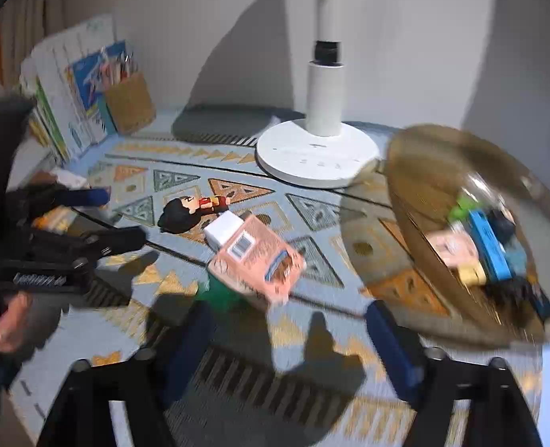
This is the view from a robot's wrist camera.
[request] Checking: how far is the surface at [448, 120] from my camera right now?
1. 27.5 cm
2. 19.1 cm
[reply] 1
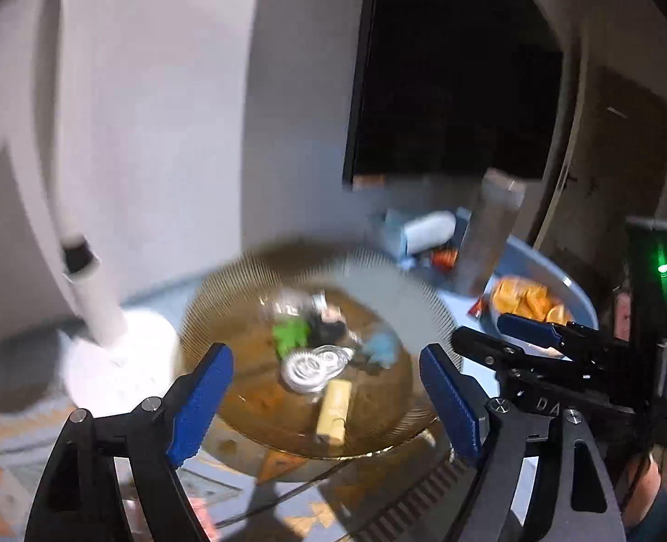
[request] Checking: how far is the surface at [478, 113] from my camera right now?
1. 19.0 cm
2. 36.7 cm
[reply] 2
